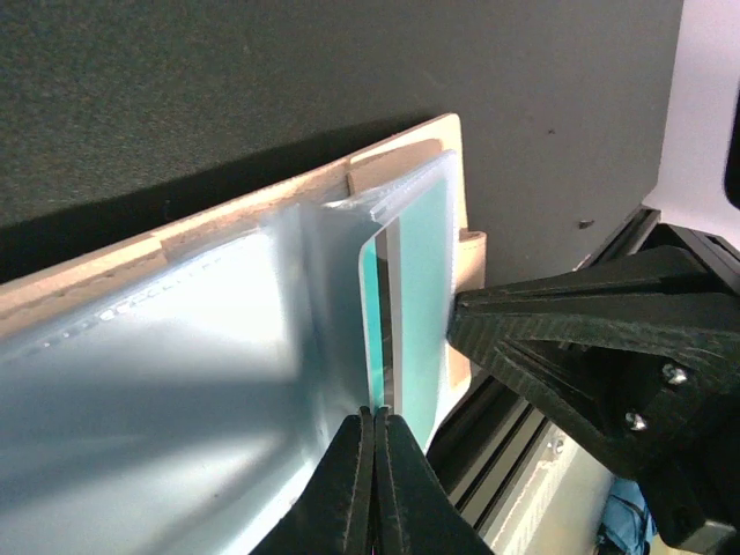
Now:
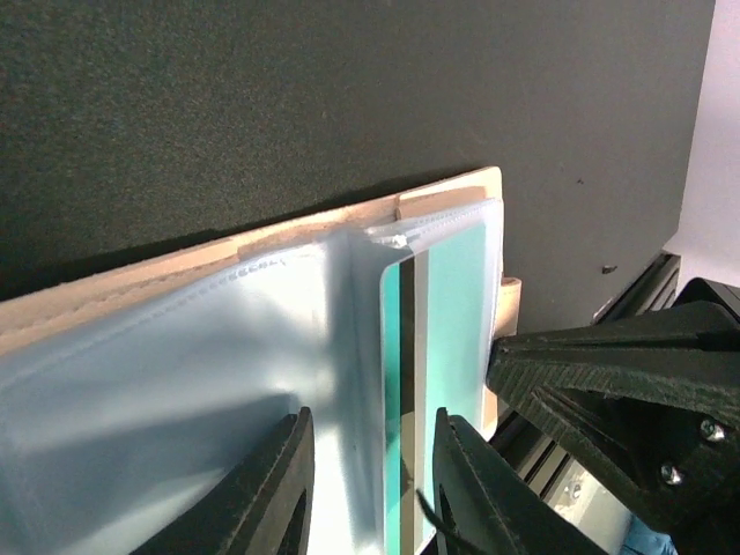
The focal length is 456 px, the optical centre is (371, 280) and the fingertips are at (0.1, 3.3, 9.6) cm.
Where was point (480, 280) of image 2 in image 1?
[442, 237]
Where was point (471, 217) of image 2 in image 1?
[431, 176]
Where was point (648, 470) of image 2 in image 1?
[613, 418]
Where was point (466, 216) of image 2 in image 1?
[426, 175]
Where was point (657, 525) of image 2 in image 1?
[625, 473]
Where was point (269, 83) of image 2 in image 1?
[173, 10]
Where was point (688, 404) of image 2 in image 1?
[650, 348]
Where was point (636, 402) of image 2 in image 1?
[599, 350]
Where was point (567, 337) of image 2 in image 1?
[529, 288]
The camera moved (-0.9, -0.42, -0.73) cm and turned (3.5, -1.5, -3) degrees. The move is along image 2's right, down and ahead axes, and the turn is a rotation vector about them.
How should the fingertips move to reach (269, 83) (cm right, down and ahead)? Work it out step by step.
Match in image 1: (173, 10)
Lens distortion: small
Corrected for the turn = (173, 10) rotated by (-3.5, 1.5, 3) degrees = (206, 40)
Parallax in x = 206 − 269 = -63 px
Pixels from centre = 206 − 371 = -165 px
Depth = (focal length × move right − pixels from centre × move ahead) / parallax = (456 × (-0.9) − (-165) × (-0.73)) / (-63) = (-410.4 − 120.45) / (-63) = -530.85 / (-63) = 8.4 cm
Right of the camera = (x − centre x) × depth / focal length = (269 − 371) × 8.4 / 456 = -1.9 cm
Down from the camera = (y − centre y) × depth / focal length = (83 − 280) × 8.4 / 456 = -3.6 cm
Offset = (right, down, depth) − fingertips = (-1.9, -3.6, 8.4) − (0.1, 3.3, 9.6) = (-2.0, -6.9, -1.2) cm
Between the fingers? no
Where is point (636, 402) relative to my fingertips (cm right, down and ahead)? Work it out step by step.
Match in image 1: (599, 350)
Lens distortion: too large to triangulate
Estimated depth ≈ 16.5 cm
Right of the camera = (x − centre x) × depth / focal length = (636 − 371) × 16.5 / 456 = 9.6 cm
Down from the camera = (y − centre y) × depth / focal length = (402 − 280) × 16.5 / 456 = 4.4 cm
Offset = (right, down, depth) − fingertips = (9.6, 4.4, 16.5) − (0.1, 3.3, 9.6) = (9.5, 1.1, 6.9) cm
Between the fingers? no
